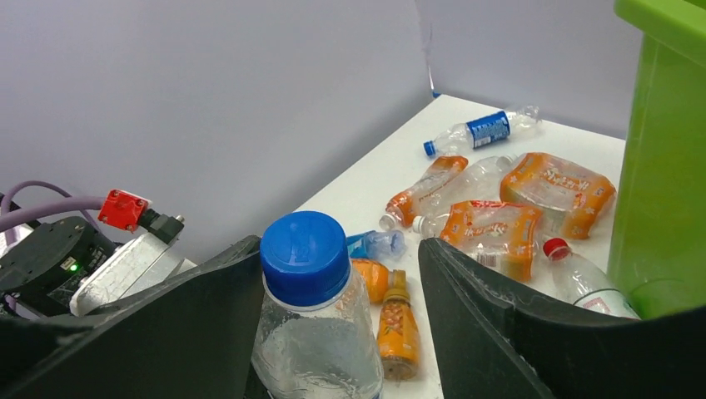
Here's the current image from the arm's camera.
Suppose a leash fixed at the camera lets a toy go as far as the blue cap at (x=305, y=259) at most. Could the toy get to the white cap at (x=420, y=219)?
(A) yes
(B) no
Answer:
B
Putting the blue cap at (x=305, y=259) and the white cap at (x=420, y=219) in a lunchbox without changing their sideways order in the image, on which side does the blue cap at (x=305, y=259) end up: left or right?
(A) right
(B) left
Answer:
B
